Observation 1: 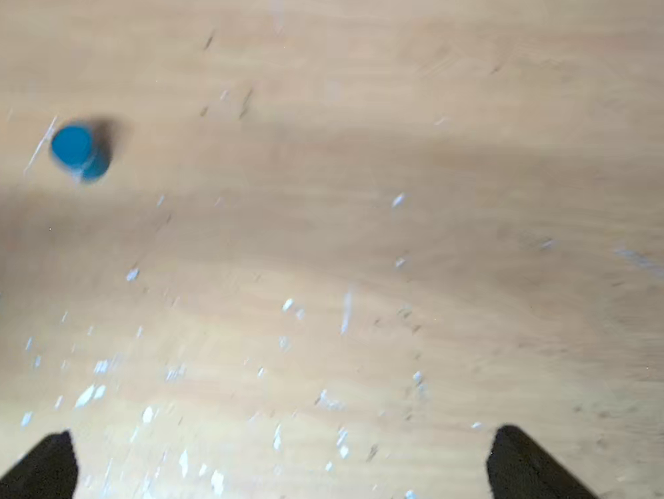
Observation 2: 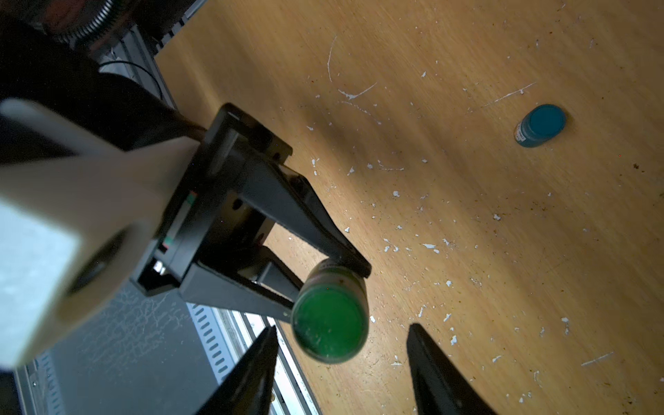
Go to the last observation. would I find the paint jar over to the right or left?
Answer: right
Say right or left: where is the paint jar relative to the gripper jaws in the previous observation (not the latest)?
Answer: left
